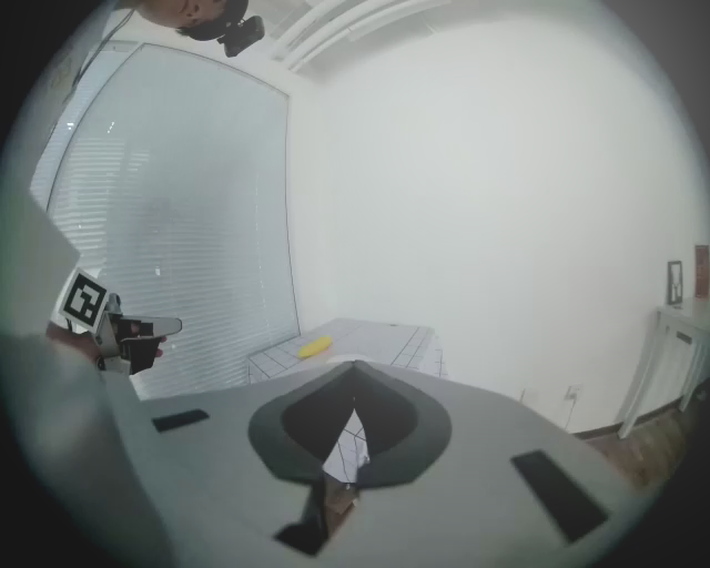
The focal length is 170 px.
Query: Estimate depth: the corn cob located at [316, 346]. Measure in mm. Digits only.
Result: 637
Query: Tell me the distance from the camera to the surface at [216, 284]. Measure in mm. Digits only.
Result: 551
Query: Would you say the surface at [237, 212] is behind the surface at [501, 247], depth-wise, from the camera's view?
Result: Yes
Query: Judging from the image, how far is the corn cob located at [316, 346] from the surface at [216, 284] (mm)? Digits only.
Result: 473
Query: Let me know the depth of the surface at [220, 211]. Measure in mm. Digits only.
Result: 556
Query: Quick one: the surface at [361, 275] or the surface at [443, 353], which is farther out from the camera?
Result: surface at [361, 275]
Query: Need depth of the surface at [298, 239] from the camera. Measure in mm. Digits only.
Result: 856
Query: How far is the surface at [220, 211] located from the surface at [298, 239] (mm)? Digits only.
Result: 404
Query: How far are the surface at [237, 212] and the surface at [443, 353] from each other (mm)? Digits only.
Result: 1131
